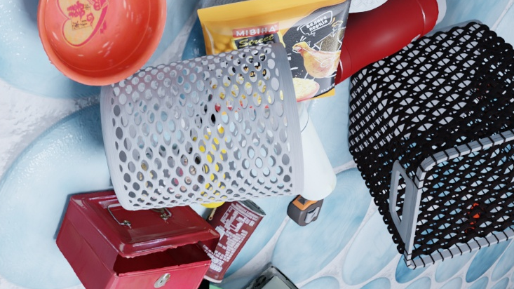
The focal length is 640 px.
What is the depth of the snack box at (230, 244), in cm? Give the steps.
Opposite edges: (253, 202), (203, 277)
Physical size across the view ≈ 13.2 cm
Apparent size = √((253 - 203)² + (277 - 202)²) = 90 px
Distance from the camera = focal length · physical size / apparent size = 640 · 13.2 / 90 = 93.9 cm
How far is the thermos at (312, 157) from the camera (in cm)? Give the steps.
Opposite edges: (310, 101), (294, 195)
Physical size across the view ≈ 13.9 cm
Apparent size = √((310 - 294)² + (195 - 101)²) = 95 px
Distance from the camera = focal length · physical size / apparent size = 640 · 13.9 / 95 = 93.6 cm
